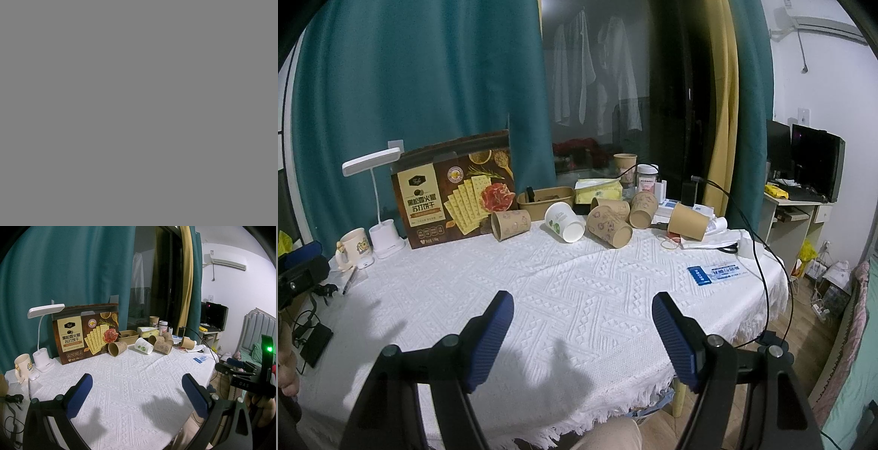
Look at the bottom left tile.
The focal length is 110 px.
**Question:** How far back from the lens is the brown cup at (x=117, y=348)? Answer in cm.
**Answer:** Approx. 54.8 centimetres.

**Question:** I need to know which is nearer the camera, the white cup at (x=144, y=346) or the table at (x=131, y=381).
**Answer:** The table.

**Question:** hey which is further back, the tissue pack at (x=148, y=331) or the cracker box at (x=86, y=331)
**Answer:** The tissue pack.

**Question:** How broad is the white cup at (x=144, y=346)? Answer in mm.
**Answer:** Approx. 63 millimetres.

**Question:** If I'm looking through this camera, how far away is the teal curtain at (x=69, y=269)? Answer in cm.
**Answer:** Approx. 35.2 centimetres.

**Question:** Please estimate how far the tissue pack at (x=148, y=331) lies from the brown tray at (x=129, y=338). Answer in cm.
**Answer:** Approx. 13.1 centimetres.

